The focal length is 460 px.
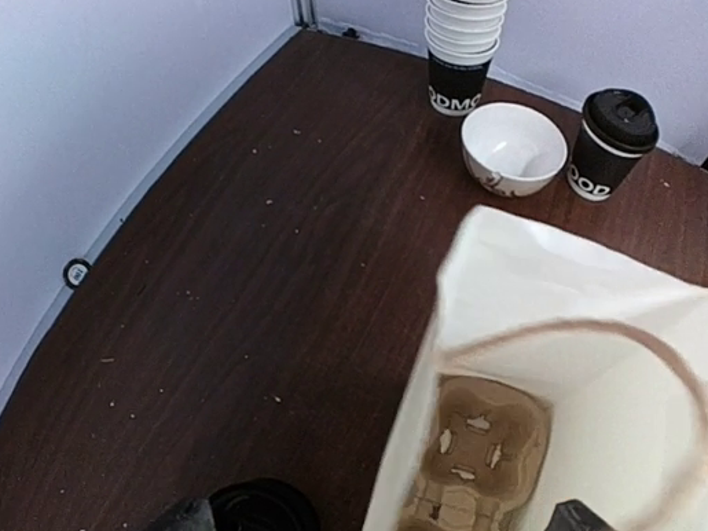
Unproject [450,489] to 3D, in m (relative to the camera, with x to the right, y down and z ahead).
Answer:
(0.074, 0.173, 0.325)

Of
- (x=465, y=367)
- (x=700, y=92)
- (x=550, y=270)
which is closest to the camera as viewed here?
(x=550, y=270)

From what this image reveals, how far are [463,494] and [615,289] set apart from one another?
0.719 feet

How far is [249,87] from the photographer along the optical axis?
0.63 metres

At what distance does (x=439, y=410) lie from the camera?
1.238 feet

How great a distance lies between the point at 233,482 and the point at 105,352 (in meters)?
0.20

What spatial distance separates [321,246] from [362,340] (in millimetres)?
113

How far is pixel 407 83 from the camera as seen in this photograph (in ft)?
1.99

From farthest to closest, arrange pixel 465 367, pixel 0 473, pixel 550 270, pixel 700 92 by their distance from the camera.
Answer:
pixel 700 92, pixel 0 473, pixel 465 367, pixel 550 270

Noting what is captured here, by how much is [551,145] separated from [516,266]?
0.35 metres

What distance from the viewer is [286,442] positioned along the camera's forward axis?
0.39 metres

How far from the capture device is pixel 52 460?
38.7 centimetres

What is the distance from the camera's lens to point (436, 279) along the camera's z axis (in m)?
0.46

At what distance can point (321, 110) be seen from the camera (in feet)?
1.93

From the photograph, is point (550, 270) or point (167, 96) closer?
point (550, 270)

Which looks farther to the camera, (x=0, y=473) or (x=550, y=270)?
(x=0, y=473)

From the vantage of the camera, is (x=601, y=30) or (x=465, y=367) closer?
(x=465, y=367)

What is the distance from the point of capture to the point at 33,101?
37.6cm

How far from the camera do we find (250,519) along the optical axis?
1.030 feet

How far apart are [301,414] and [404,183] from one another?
27.8 centimetres

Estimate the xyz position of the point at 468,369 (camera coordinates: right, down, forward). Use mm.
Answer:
(89, 81, 347)

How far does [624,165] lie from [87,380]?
2.019 ft

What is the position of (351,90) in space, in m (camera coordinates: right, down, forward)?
(-0.005, -0.241, 0.607)
